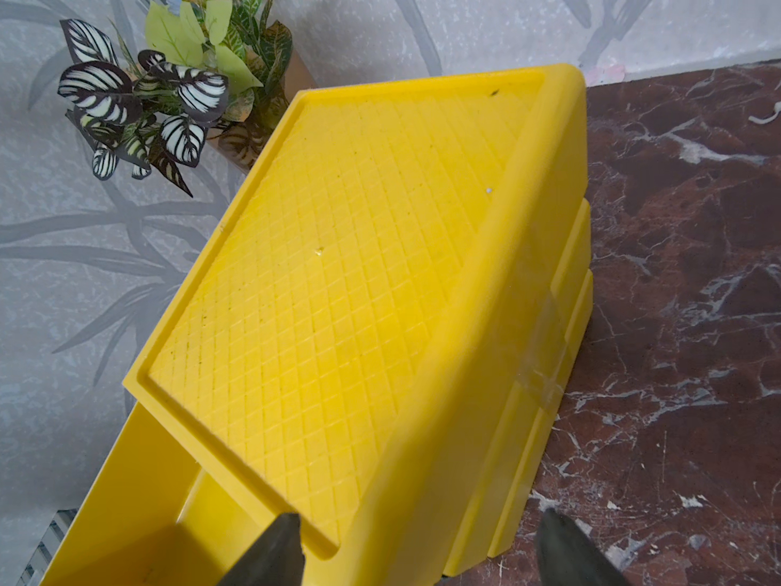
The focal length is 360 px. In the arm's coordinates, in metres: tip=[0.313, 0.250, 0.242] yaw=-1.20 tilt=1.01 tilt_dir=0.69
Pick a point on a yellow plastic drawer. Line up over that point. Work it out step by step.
Yellow plastic drawer: pixel (350, 372)
Spot straight below the gripper: (551, 524)
Error right in the image ≈ -0.037 m
Error up in the image ≈ 0.050 m
Image right, in the arm's axes = (cos(yaw), sin(yaw)) = (cos(-1.20), sin(-1.20)) = (0.362, -0.932)
Image up, in the arm's axes = (-sin(yaw), cos(yaw)) = (0.932, 0.362)
Move = error right × image right + error up × image up = -0.037 × (0.362, -0.932) + 0.050 × (0.932, 0.362) = (0.033, 0.053) m
Target = tip + move = (0.313, 0.250) + (0.033, 0.053) = (0.346, 0.303) m
Length of the move = √(0.033² + 0.053²) = 0.062 m
Lined up before the move (within 0.02 m)? 0.062 ≥ 0.02, so no
